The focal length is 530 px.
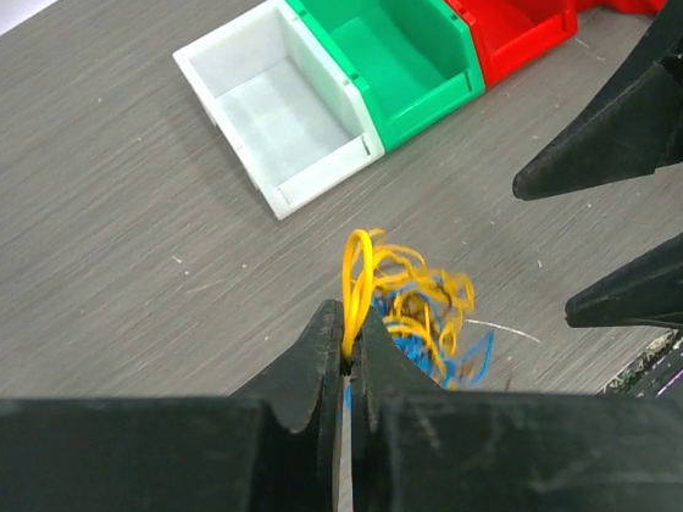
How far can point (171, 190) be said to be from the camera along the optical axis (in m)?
0.54

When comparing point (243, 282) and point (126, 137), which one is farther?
point (126, 137)

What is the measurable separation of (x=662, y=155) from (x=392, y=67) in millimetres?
382

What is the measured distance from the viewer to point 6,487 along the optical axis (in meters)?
0.03

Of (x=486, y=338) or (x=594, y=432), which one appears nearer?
(x=594, y=432)

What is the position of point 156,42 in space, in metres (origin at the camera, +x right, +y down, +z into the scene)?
(-0.209, -0.243, 0.594)

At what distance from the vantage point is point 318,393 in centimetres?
8.3

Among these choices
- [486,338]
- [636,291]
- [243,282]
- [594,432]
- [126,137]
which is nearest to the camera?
[594,432]

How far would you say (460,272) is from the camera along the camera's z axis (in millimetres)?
489

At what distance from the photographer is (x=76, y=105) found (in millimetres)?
575

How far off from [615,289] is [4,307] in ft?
1.76

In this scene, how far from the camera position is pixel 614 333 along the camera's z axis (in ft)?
1.52

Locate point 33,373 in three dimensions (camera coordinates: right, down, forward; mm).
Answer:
(-284, 108, 491)

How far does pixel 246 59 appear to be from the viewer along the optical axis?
1.764 ft

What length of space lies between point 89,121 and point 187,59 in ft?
0.51

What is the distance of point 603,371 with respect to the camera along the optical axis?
0.46 metres

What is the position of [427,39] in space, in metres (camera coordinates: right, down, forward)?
(0.089, -0.223, 0.536)

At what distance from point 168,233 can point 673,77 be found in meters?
0.45

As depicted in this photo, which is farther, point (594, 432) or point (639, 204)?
point (639, 204)

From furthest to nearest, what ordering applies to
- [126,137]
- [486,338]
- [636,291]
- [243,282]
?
[126,137] > [243,282] > [486,338] > [636,291]

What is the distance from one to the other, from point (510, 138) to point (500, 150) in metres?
0.02

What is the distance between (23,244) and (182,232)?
0.16 metres

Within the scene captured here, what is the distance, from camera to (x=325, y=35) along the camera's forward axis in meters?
0.48
